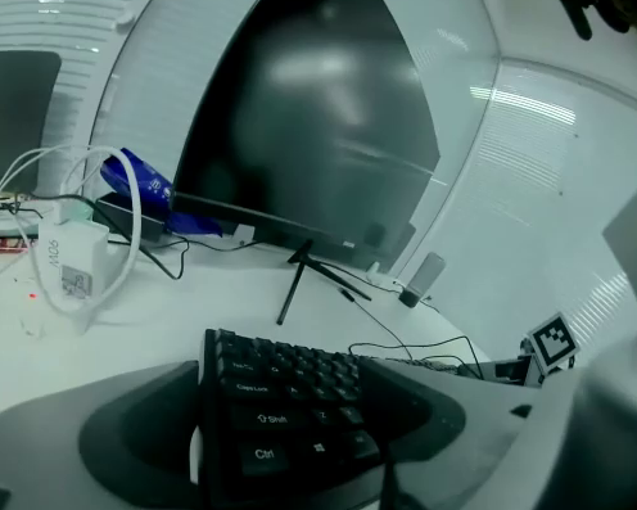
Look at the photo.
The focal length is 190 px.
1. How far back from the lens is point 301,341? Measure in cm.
23.3 cm
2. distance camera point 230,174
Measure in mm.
152 mm
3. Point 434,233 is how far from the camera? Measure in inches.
38.6 in
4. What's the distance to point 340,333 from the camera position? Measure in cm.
29.6 cm
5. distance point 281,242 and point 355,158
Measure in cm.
26.1 cm
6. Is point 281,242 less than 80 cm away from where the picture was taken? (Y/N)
Y
